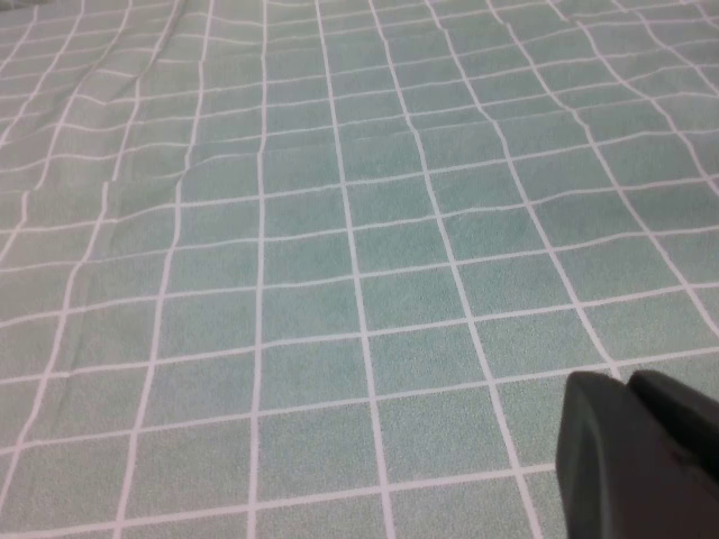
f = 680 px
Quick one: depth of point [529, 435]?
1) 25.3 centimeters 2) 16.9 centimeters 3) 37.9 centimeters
1

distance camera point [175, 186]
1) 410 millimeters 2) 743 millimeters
1

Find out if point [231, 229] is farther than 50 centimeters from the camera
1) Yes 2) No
2

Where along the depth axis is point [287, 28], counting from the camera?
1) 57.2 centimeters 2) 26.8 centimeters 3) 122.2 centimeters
1

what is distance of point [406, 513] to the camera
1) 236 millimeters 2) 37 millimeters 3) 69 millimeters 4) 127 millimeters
1

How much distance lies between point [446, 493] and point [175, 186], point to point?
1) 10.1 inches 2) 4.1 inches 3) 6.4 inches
1

